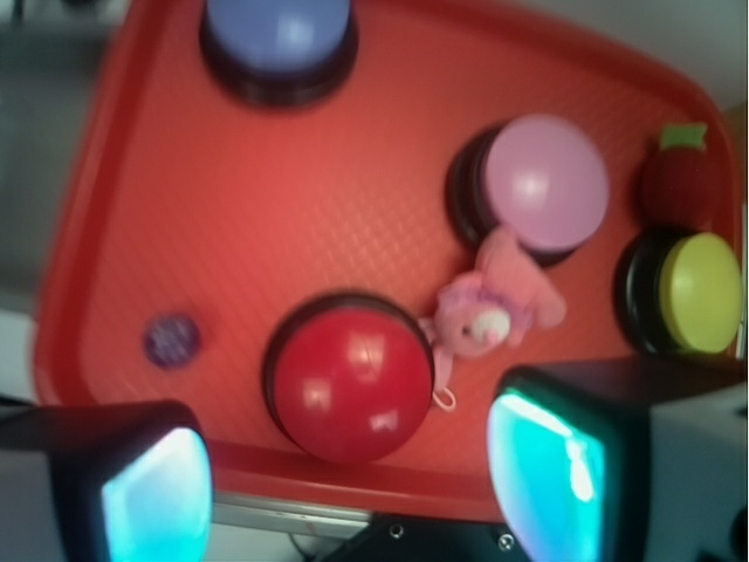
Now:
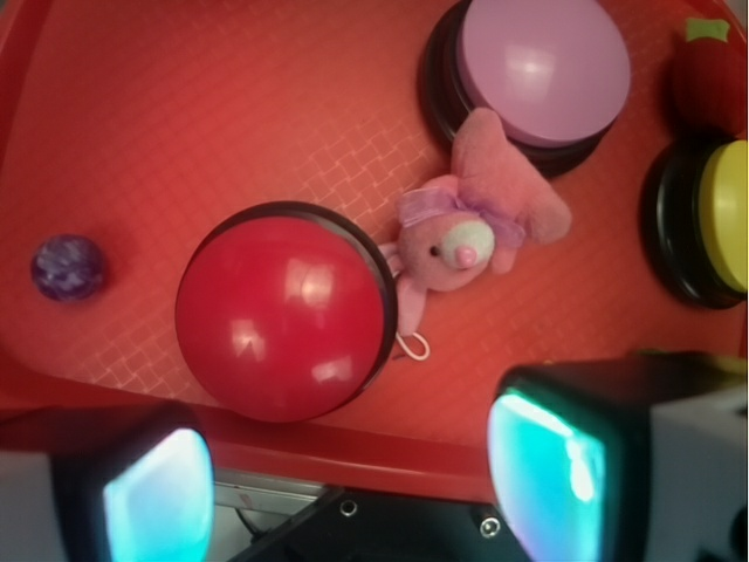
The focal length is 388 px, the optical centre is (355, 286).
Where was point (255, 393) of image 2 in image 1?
[336, 443]
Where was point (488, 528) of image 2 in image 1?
[504, 543]
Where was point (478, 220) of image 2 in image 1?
[498, 309]
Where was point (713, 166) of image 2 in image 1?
[675, 254]
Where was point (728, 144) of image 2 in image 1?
[690, 237]
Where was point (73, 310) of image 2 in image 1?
[165, 372]
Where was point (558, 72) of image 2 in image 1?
[556, 195]
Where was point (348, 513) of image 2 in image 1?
[396, 534]
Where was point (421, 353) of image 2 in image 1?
[449, 403]
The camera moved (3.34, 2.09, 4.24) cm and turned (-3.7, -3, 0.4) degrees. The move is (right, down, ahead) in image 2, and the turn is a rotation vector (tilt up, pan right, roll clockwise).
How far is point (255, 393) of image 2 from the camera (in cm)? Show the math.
In image 1: (336, 443)
Lens distortion: small
Without the rotation = (336, 443) rotated by (3.7, 3, -0.4) degrees = (358, 414)
Shift in x = 358 − 255 = 103 px
Pixels from centre = 358 − 355 = 3 px
Depth = (focal length × move right − pixels from centre × move ahead) ÷ shift = (388 × 3.34 − 3 × 4.24) ÷ 103 = (1295.92 − 12.72) ÷ 103 = 1283.2 ÷ 103 = 12.5 cm
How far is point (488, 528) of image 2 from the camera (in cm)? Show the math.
In image 1: (504, 543)
Lens distortion: too large to triangulate
Estimated depth ≈ 15.1 cm
